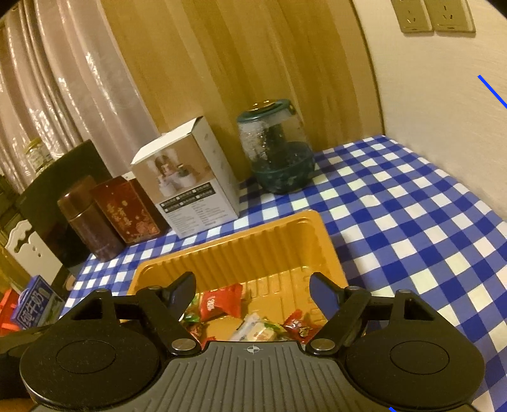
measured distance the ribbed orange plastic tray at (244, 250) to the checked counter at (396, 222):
22 cm
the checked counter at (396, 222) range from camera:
29 cm
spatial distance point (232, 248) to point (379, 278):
18 cm
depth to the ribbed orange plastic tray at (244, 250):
30 cm
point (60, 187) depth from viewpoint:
59 cm
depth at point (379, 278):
24 cm
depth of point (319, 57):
40 cm
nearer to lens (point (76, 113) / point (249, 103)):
Point (249, 103)
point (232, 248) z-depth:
30 cm
